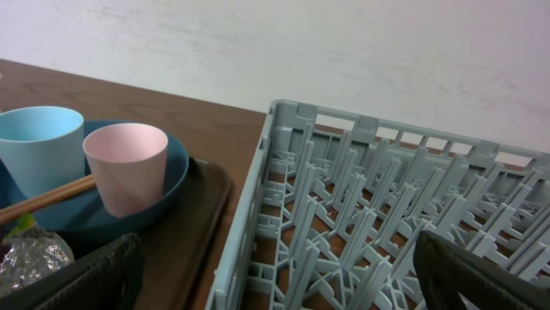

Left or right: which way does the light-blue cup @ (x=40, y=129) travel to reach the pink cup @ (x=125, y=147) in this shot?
right
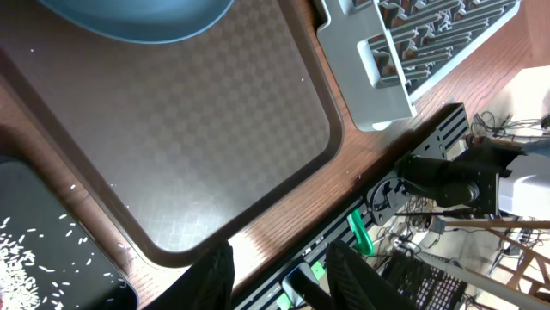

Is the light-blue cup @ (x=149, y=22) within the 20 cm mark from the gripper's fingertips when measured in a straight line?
no
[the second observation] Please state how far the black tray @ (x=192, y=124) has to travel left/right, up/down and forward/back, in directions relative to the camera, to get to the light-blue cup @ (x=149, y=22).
left: 3.3 cm, up: 9.9 cm, back: 3.3 cm
